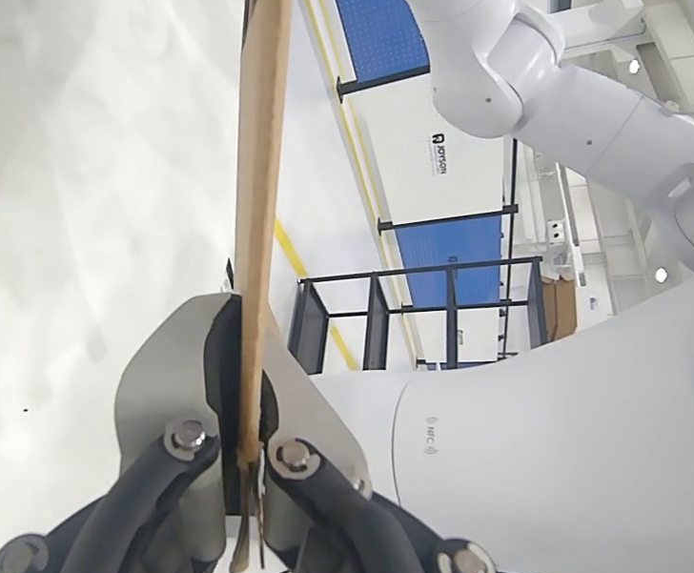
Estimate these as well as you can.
**Question:** Which is further into the scene, the spot at [31, 357] or the spot at [192, 131]?
**Answer:** spot at [192, 131]

**Question:** For the spot at [310, 191] and the spot at [46, 261], how much farther from the camera is the first? [cm] Leave out the unit.
**Answer:** 238.5

**Question:** What's the spatial distance between the spot at [46, 261] and the spot at [620, 387]? [cm] Leave out the unit.
**Answer:** 43.1

**Question:** How far off is the spot at [237, 425] from whoever took this picture? [cm] Leave out the unit.
**Answer:** 10.6

**Question:** The spot at [620, 387] is how far from the camera? [cm] Leave out the unit.
**Answer:** 39.4

**Question:** Tell me the distance from the viewpoint to the spot at [311, 453]. [cm] Leave out the unit.
**Answer:** 8.7

**Question:** Give an estimate of the distance between the spot at [237, 425] and the spot at [192, 131]. [cm] Leave out the unit.
**Answer:** 40.9

